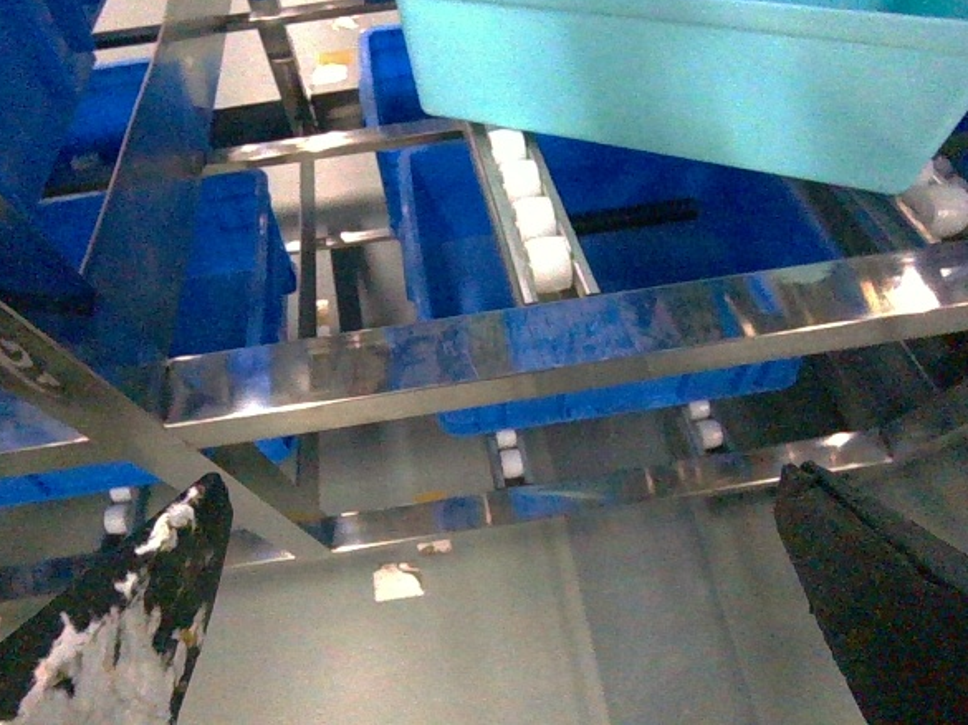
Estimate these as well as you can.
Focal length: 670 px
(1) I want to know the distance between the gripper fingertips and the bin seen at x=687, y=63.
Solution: 34.0 centimeters
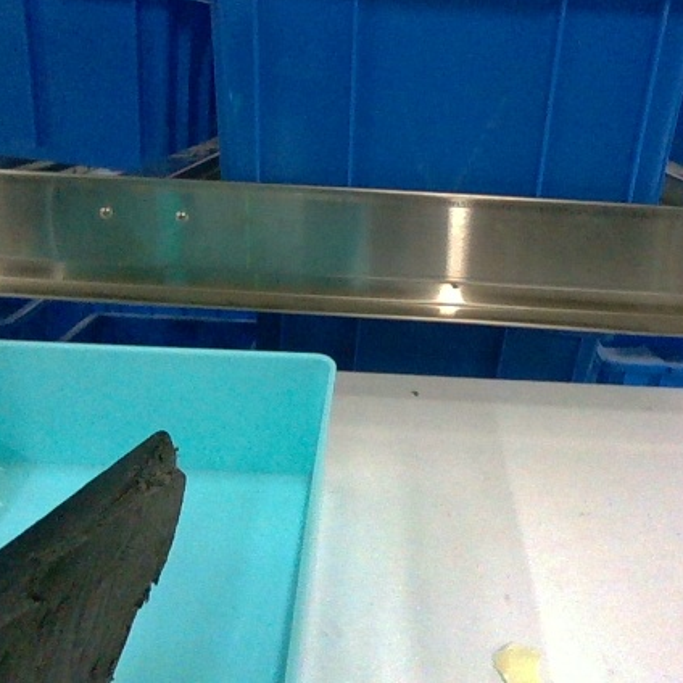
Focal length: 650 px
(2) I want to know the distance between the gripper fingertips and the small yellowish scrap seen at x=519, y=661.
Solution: 31.4 centimeters
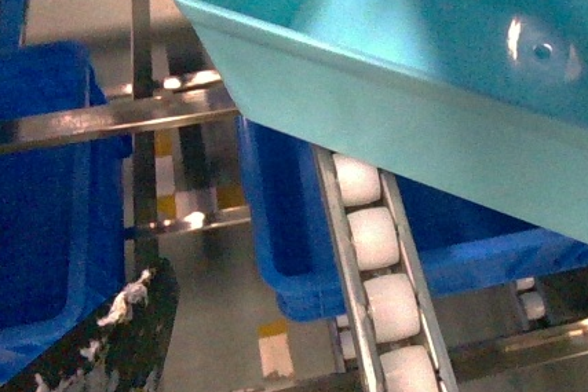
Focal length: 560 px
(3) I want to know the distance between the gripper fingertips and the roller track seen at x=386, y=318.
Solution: 16.2 centimeters
